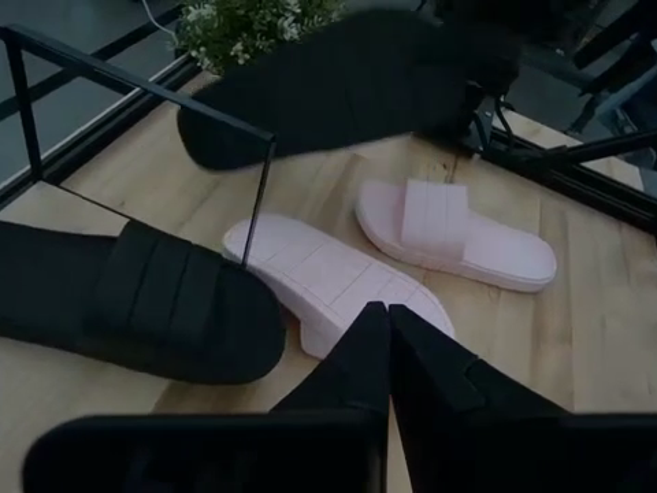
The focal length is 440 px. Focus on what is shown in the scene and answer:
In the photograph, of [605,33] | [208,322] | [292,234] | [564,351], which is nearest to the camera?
[208,322]

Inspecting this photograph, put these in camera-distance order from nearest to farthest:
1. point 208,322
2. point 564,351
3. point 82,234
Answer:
point 208,322
point 82,234
point 564,351

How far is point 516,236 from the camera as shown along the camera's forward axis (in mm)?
538

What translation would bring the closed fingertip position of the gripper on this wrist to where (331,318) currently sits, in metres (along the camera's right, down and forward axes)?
(-0.012, 0.040, 0.261)

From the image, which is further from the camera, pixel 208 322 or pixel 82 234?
pixel 82 234

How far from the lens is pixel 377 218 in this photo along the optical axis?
508 mm

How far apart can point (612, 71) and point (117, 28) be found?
236.3cm

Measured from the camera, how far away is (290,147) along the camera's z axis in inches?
13.24

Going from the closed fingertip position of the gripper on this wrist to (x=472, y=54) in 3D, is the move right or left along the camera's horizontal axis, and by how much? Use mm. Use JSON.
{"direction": "right", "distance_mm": 98}

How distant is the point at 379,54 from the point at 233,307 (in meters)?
0.223

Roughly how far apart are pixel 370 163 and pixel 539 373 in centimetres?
33.5

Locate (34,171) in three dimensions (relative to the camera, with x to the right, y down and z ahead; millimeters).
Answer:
(-283, -72, 438)

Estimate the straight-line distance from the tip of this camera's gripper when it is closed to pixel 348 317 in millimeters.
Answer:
262

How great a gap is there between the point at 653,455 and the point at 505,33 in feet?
1.207

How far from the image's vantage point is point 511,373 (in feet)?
1.470

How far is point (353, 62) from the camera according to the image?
33.4 centimetres

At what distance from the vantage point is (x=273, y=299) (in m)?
0.360

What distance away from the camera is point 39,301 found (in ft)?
1.043

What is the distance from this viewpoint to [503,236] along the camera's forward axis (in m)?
0.532

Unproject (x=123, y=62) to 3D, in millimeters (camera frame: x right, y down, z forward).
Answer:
(-937, -845, 2068)

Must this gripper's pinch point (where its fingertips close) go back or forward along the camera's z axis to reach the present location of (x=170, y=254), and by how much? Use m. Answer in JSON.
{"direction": "forward", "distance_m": 0.205}

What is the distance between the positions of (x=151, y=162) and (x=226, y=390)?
283 millimetres

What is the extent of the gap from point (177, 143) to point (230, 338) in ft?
1.011

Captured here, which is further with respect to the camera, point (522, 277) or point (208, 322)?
point (522, 277)

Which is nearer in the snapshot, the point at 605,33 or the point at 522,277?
the point at 522,277

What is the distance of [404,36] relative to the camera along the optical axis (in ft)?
1.096

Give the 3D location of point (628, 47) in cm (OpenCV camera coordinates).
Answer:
(132.6, -87.9, 188.6)
